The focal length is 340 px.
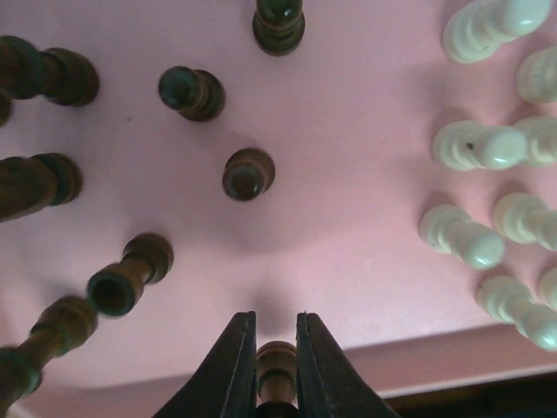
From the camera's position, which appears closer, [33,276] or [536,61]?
[536,61]

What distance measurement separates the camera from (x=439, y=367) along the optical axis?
0.119 metres

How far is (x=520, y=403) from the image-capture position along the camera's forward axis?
124 mm

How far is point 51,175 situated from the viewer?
10.0cm

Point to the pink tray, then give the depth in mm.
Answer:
(348, 112), 108 mm

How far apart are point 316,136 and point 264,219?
33 millimetres

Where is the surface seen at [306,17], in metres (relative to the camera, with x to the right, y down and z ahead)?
(0.010, -0.058, 0.102)

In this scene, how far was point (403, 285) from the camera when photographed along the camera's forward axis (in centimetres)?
12.1

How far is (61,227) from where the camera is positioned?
4.63 inches

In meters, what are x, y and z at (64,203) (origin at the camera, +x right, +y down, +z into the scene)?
(-0.069, -0.002, 0.111)

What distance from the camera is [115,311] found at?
0.298 feet

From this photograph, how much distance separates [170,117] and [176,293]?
0.202ft

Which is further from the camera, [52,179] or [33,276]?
[33,276]

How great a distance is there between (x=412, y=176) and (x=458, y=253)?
2.9 cm

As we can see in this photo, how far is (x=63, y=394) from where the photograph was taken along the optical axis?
5.09 inches

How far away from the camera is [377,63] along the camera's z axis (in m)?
0.105

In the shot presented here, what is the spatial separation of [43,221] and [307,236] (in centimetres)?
9.2
